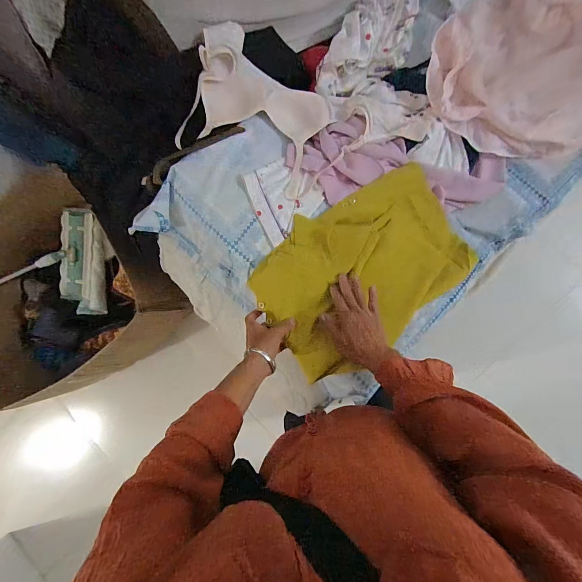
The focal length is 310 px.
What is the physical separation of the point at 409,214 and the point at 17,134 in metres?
1.230

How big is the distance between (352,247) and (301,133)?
0.856 feet

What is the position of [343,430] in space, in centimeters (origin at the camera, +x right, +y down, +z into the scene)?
(6.7, 17.8, 39.2)

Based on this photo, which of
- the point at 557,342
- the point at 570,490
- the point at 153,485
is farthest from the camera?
the point at 557,342

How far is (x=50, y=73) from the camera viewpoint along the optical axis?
87.3 cm

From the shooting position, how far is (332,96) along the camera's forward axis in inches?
25.87

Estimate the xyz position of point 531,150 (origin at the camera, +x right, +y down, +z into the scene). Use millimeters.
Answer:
(484, -284, 616)

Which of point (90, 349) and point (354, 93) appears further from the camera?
point (90, 349)

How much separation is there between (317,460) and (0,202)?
135.6 centimetres

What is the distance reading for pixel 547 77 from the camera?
605 millimetres

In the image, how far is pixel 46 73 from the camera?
875mm

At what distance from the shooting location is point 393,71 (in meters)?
0.637

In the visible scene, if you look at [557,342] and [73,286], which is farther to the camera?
[557,342]

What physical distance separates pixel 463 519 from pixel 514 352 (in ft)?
4.903

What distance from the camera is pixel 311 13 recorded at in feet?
2.084

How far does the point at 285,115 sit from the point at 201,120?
17.1cm

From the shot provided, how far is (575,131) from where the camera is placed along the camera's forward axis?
60.0 cm

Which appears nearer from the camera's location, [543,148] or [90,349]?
[543,148]

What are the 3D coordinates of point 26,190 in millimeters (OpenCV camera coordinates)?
(-943, -359, 1094)

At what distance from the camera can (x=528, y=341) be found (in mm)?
1336

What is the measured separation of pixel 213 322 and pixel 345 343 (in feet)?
1.208

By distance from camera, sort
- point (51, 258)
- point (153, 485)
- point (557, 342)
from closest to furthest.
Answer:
point (153, 485) < point (51, 258) < point (557, 342)

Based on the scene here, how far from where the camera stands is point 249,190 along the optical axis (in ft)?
1.943
